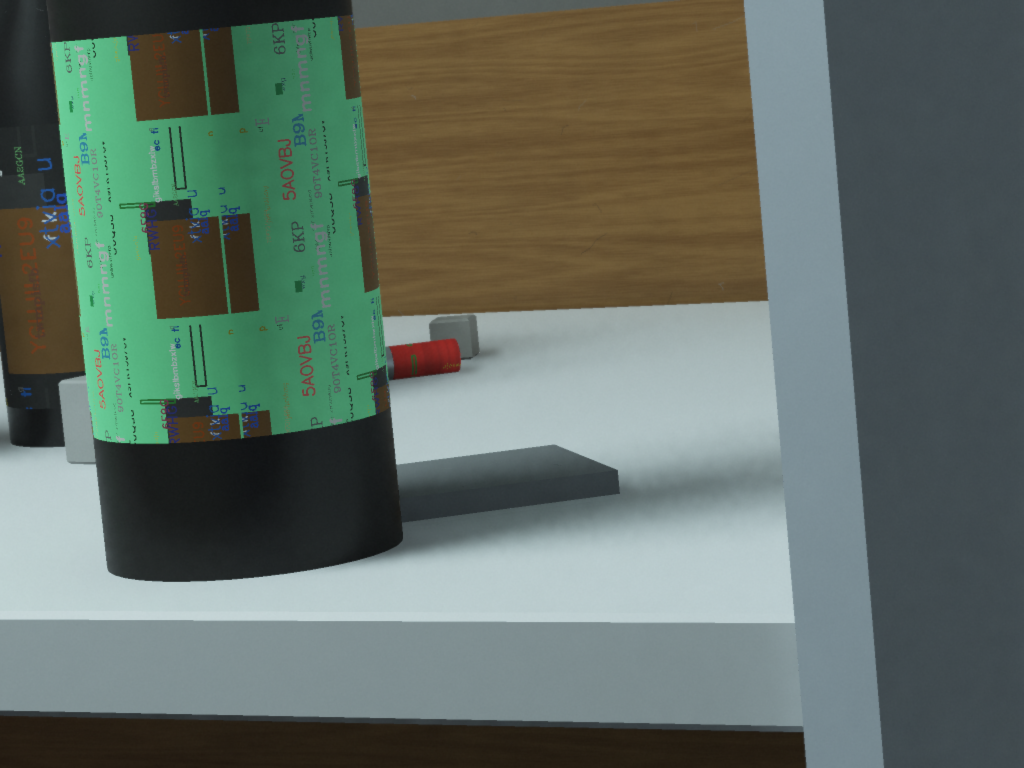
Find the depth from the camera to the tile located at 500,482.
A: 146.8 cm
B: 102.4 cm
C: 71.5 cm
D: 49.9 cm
B
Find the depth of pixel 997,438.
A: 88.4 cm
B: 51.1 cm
A
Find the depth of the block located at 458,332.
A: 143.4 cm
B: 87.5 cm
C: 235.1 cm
A
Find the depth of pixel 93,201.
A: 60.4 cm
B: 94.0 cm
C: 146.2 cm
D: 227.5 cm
B
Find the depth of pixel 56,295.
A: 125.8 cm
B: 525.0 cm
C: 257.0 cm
A
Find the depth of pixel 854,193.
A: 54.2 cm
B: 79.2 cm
B
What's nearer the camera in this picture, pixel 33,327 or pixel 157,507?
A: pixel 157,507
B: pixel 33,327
A
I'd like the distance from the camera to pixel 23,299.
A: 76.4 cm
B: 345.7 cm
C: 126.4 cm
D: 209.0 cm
C
